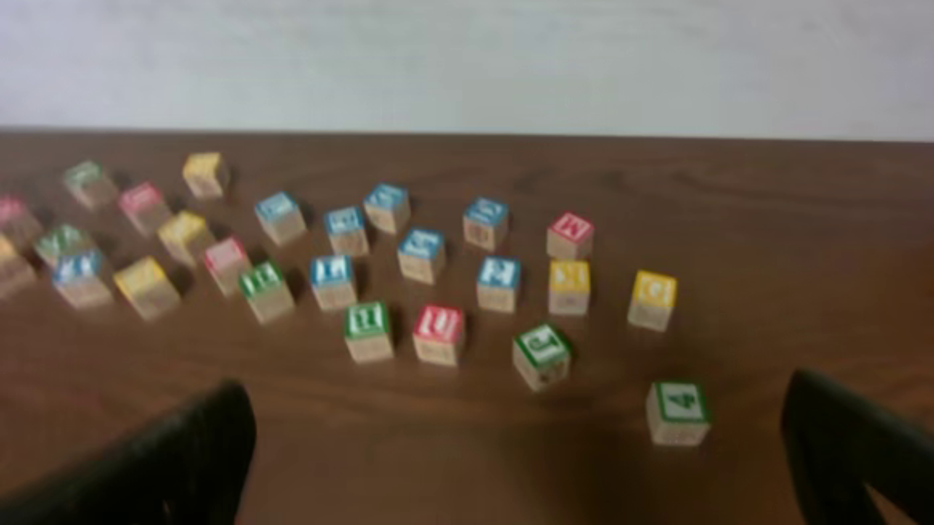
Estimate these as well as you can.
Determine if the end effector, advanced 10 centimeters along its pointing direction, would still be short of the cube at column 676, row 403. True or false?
true
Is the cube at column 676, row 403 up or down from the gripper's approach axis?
down
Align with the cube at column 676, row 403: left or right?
right
